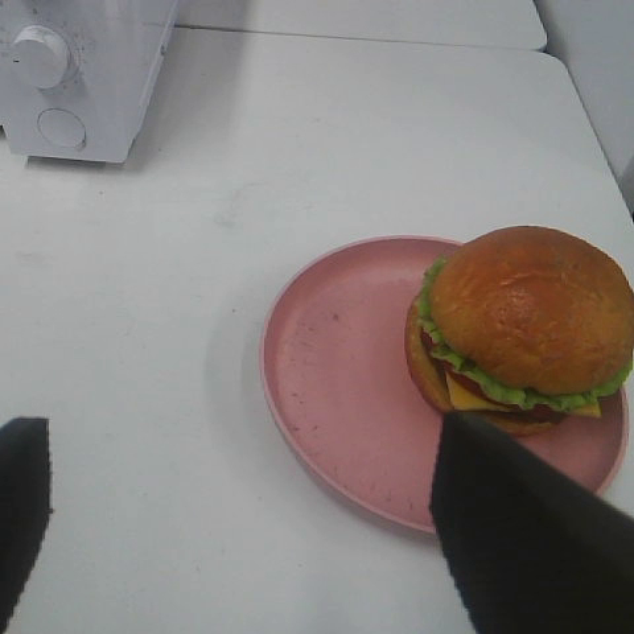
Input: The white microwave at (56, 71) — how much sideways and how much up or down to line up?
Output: 11.7 cm left and 5.1 cm up, roughly.
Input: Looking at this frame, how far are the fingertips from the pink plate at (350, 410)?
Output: I estimate 28.8 cm.
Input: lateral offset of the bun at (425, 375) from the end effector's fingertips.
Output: 11.2 cm right, approximately.
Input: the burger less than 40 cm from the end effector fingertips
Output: Yes
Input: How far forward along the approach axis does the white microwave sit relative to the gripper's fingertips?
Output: 36.8 cm in the pointing direction.
